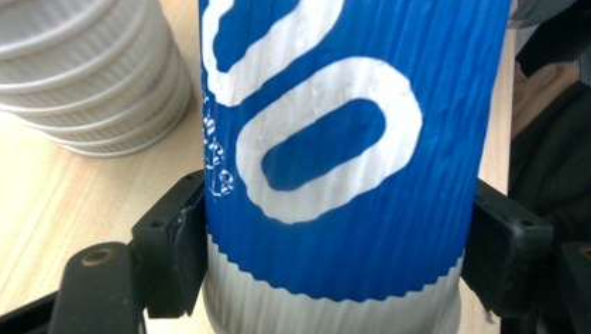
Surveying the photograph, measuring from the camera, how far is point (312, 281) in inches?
2.17

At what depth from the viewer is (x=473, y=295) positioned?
0.472 feet

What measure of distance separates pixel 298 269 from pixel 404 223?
2.0 cm

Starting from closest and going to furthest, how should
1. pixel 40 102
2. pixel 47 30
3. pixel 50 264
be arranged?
pixel 47 30 < pixel 40 102 < pixel 50 264

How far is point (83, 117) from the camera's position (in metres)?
0.120

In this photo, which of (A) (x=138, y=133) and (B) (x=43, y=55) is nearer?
(B) (x=43, y=55)

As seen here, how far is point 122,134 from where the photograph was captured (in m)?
0.140

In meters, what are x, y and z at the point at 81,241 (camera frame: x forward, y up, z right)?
(0.142, -0.035, -0.100)

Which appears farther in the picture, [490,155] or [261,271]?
[490,155]

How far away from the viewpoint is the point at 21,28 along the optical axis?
0.261 feet

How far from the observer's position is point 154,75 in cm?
12.9

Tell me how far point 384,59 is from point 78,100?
0.113 meters

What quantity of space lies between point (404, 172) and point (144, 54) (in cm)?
11.2

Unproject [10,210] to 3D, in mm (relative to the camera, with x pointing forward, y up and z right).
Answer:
(143, -20, -134)

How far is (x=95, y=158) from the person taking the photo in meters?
0.154

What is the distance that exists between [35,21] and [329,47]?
8.4cm

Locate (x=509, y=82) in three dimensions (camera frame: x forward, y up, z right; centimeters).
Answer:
(19.2, 5.4, 13.6)

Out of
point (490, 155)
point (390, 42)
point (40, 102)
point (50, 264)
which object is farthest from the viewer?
point (490, 155)

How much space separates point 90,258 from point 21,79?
0.070 meters

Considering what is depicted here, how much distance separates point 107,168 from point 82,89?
0.058 m

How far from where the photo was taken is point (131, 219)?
0.481 ft

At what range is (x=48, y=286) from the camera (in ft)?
0.442

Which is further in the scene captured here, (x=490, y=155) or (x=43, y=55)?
(x=490, y=155)
